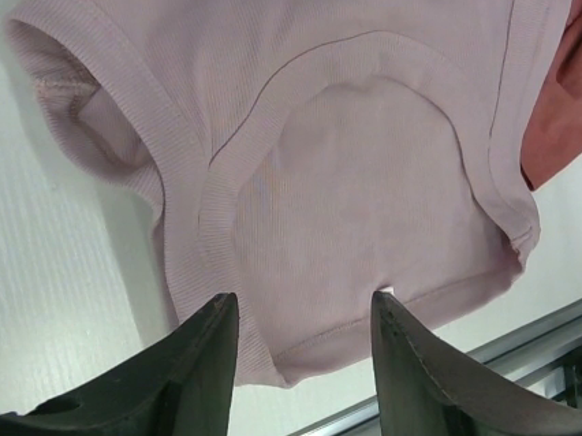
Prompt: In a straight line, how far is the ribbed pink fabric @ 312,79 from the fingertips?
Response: ~0.153 m.

